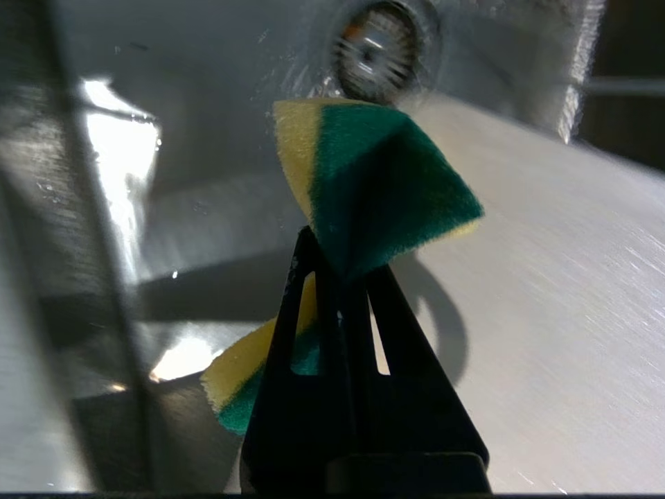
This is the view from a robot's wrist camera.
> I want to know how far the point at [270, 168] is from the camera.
Maybe 382 mm.
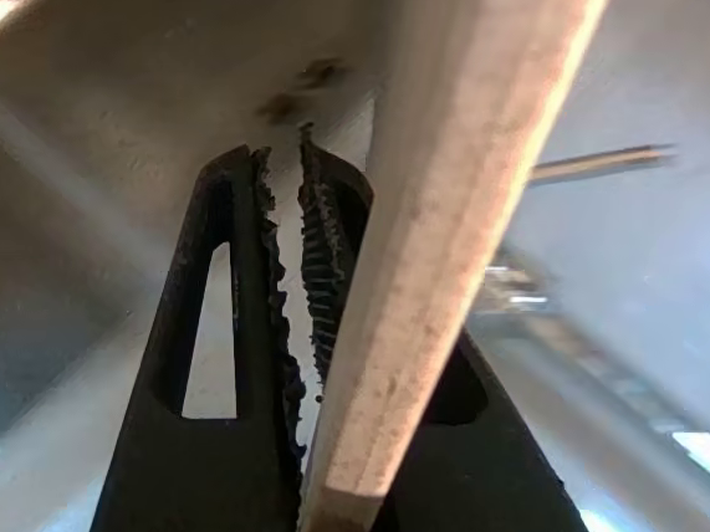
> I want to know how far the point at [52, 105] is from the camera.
Maybe 421 mm.
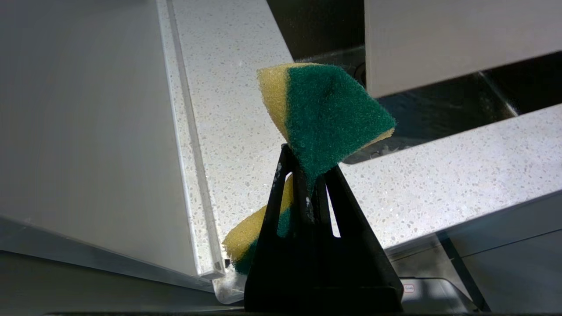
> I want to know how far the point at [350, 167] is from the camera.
Maybe 331 mm.
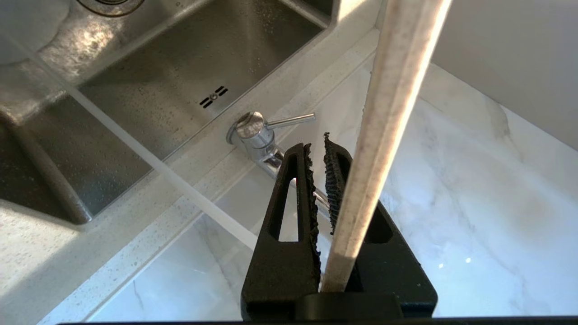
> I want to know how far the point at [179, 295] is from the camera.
Maybe 440 mm.
